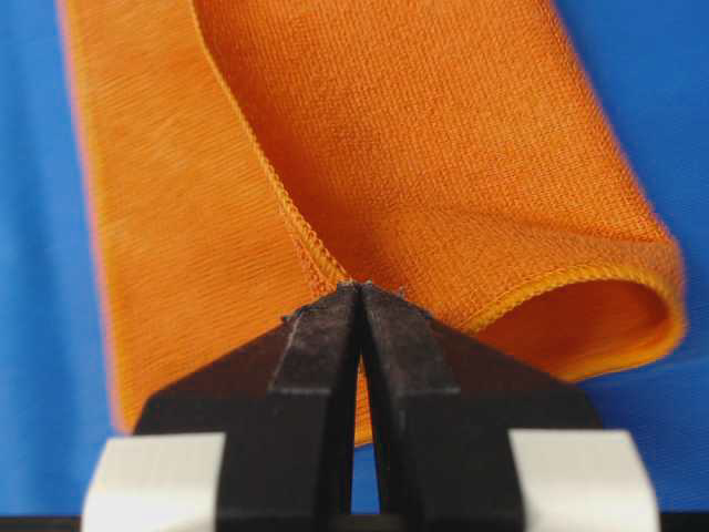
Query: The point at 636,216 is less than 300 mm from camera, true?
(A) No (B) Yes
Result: B
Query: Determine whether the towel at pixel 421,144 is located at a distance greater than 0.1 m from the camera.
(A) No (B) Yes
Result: B
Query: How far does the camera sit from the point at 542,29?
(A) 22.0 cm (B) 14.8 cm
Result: A
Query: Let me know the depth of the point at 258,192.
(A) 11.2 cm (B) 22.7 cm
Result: B
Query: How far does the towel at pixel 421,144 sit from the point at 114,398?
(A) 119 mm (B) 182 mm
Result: A
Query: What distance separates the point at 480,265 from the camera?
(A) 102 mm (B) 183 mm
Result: B
